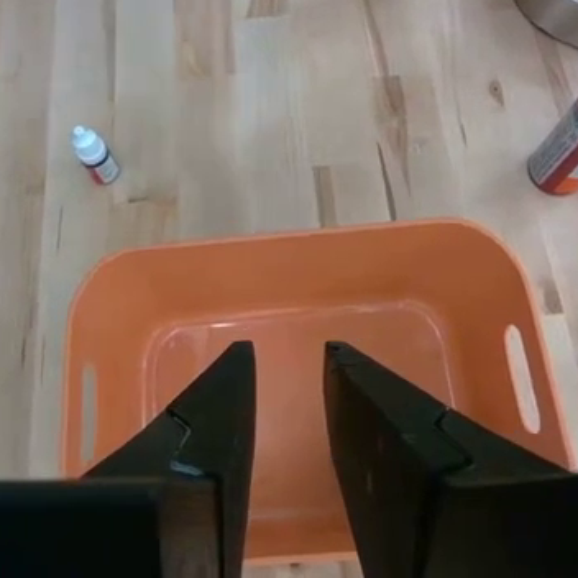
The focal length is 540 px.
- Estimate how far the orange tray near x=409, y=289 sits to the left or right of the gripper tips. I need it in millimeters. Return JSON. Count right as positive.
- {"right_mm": 78}
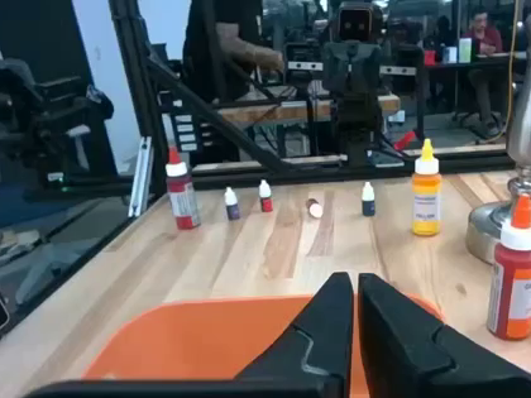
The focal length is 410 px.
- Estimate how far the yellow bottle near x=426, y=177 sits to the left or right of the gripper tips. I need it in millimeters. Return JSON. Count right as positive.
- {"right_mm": 114}
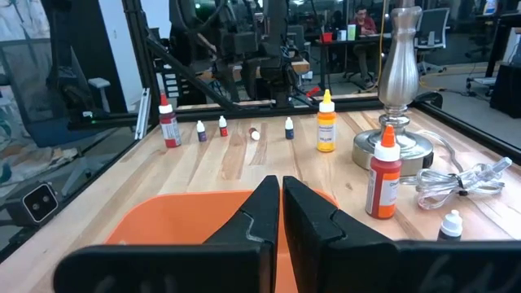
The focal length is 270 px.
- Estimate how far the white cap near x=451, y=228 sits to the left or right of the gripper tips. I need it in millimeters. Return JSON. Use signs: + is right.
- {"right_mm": 186}
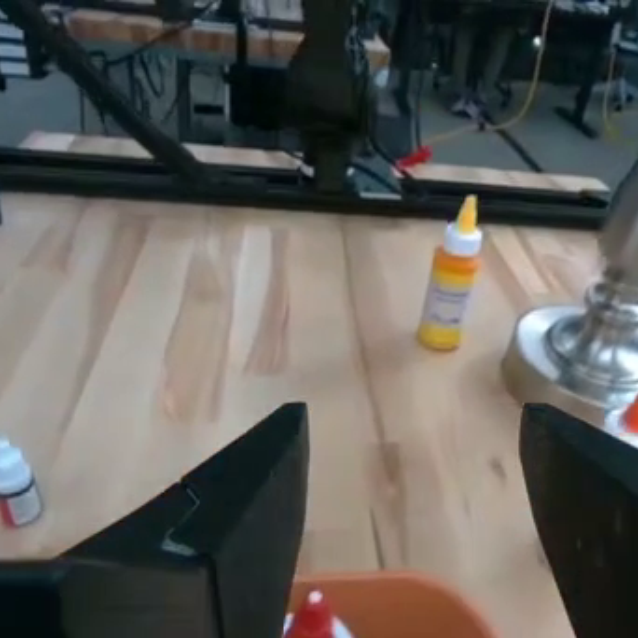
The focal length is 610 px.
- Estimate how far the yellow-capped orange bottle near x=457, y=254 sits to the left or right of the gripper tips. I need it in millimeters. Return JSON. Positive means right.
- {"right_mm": 50}
